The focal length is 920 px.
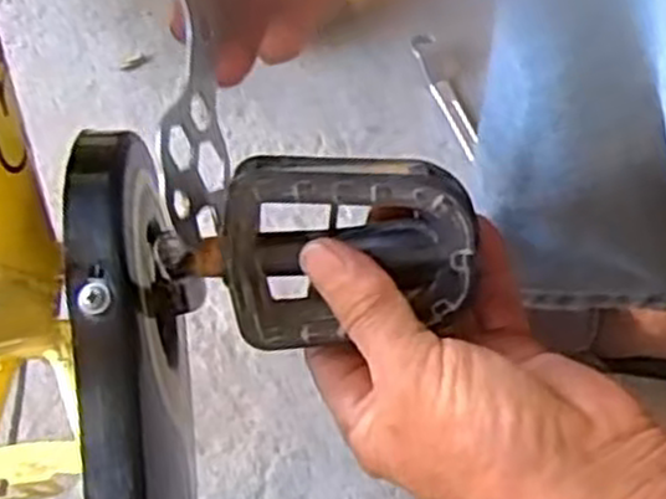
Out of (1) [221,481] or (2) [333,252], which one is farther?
(1) [221,481]

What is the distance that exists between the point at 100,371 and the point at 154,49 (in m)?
0.38

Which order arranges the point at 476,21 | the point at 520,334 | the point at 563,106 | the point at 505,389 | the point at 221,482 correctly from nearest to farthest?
the point at 505,389, the point at 563,106, the point at 520,334, the point at 221,482, the point at 476,21

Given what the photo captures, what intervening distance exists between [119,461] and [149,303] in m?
0.08

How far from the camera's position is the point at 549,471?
254mm

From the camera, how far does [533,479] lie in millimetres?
254

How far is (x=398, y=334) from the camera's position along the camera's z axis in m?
0.28

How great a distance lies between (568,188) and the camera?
0.33m

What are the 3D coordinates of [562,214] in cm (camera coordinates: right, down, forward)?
(8.7, -1.3, 34.8)

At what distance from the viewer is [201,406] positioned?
558 millimetres

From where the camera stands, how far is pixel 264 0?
33.4cm

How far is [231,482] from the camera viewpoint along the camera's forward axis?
0.54 metres

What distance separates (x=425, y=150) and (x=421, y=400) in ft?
1.19

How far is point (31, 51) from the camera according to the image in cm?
64.8

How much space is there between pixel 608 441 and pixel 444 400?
0.05m

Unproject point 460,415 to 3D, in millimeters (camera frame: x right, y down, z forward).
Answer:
(36, 47, 261)

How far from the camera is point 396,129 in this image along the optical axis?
0.62m

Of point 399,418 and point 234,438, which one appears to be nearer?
point 399,418

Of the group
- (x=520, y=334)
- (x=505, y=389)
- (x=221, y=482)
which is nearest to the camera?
(x=505, y=389)

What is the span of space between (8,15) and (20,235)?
374 mm

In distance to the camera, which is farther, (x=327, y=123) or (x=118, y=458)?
(x=327, y=123)

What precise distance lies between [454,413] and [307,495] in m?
0.30

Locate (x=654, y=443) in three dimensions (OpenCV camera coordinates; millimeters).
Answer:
(92, 56, 264)
